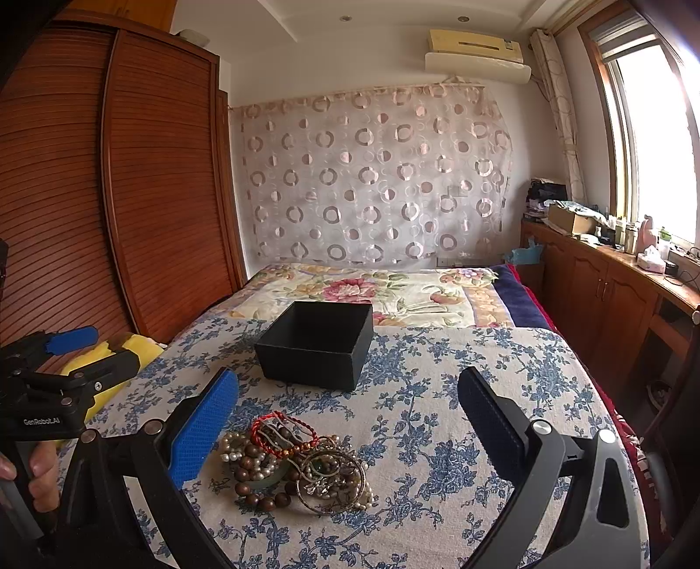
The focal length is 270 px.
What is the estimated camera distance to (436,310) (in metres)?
1.056

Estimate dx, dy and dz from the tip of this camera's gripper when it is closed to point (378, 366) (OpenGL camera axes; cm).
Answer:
(3.8, -5.8, -22.0)

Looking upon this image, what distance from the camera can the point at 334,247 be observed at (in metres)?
2.265

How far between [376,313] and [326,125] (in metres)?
1.663

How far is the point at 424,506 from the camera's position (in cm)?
16.5

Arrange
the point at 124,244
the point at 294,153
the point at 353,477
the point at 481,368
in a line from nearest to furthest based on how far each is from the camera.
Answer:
the point at 353,477 < the point at 481,368 < the point at 124,244 < the point at 294,153

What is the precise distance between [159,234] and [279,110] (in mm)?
1639

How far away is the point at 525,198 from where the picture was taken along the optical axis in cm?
178.8

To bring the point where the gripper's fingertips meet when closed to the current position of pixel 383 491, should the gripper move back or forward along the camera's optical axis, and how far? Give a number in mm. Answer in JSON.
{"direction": "forward", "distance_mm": 56}

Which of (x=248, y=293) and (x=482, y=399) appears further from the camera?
(x=248, y=293)

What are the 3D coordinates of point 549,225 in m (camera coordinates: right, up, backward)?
(1.418, 0.493, -1.474)

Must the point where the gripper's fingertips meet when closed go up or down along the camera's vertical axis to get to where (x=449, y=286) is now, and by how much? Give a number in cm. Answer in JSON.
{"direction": "up", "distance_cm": 8.0}

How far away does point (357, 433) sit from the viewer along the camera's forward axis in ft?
0.824

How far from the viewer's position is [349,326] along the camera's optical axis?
40.7 centimetres

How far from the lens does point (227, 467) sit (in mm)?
209

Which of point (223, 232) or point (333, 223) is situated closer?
point (223, 232)

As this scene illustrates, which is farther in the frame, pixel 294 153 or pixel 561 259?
pixel 294 153

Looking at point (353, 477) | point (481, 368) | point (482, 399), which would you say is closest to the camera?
point (482, 399)

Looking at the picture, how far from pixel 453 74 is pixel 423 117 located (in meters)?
0.520

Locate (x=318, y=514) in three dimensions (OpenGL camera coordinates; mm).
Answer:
(-25, -181, -167)

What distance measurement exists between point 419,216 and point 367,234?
45.7 centimetres

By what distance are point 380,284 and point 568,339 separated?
122.9cm

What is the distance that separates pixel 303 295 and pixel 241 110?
1901 millimetres

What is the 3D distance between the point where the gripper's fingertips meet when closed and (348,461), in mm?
135

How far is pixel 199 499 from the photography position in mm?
168

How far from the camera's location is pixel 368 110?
1.759m

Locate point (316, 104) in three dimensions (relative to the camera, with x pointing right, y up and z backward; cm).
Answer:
(-26.5, 155.6, -179.3)
